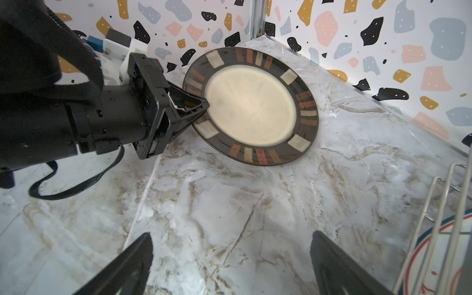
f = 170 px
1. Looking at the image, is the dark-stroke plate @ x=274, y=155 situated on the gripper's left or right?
I'd say right.
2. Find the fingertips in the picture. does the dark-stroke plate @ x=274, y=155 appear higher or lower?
The dark-stroke plate @ x=274, y=155 is higher in the picture.
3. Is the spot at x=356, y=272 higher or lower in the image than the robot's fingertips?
The spot at x=356, y=272 is lower in the image.
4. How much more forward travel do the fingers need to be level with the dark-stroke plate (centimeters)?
Something like 14.0 cm.
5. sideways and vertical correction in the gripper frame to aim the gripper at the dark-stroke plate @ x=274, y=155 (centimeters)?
Go 6.2 cm to the right and 2.8 cm down.
